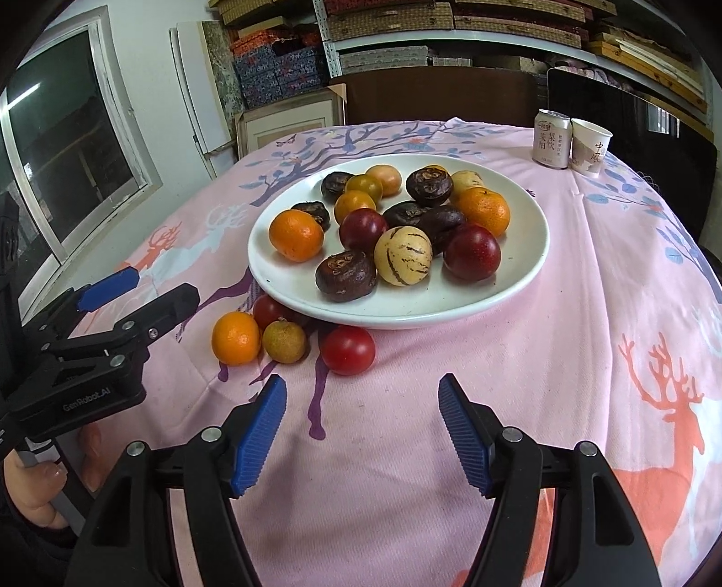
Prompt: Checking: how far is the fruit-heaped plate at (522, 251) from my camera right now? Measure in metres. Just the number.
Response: 0.188

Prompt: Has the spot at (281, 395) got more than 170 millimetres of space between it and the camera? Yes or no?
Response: no

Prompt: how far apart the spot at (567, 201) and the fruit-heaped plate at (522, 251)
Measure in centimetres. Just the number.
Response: 16.5

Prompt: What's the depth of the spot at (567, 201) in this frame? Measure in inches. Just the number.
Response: 10.2

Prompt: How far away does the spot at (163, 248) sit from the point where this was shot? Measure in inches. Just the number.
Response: 13.5

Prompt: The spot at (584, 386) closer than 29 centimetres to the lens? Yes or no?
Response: yes

